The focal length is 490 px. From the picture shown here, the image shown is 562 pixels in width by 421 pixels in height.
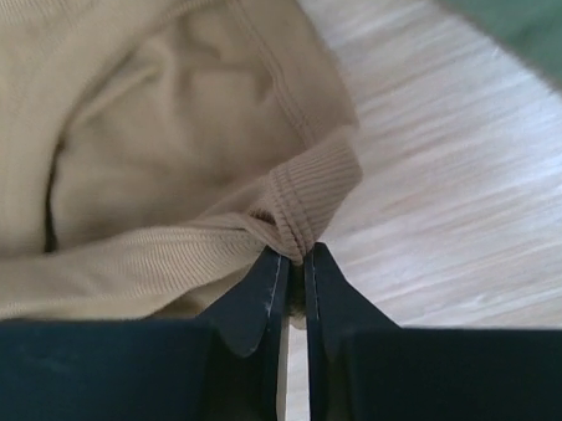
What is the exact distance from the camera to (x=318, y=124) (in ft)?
0.62

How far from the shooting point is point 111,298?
216mm

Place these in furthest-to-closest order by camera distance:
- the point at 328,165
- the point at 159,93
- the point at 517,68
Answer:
the point at 159,93 → the point at 517,68 → the point at 328,165

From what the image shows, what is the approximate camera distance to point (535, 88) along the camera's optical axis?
0.18 metres

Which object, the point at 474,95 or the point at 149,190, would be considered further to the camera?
the point at 149,190

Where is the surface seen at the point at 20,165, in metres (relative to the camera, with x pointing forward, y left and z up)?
(0.220, 0.115, 0.020)

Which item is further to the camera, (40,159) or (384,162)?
(40,159)

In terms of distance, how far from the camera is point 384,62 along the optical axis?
185 millimetres

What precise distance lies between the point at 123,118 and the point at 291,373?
0.14 m

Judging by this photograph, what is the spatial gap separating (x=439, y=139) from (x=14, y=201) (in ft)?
0.63

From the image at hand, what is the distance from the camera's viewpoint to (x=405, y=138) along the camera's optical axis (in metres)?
0.19

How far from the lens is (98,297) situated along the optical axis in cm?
21.7

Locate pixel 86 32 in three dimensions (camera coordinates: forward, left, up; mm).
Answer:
(193, 77, 70)

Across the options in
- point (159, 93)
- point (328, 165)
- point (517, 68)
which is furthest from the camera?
point (159, 93)

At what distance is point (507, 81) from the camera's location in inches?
6.98

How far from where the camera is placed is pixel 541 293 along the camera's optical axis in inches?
7.89

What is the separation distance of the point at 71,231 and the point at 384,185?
145mm

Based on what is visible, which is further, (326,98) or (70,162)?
(70,162)

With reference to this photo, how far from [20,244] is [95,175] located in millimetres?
56

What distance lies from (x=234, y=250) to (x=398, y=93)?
0.287 feet

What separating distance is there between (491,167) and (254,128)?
0.10 metres

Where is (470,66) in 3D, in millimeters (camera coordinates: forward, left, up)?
(178, -72, 55)

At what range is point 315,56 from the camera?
0.19 metres
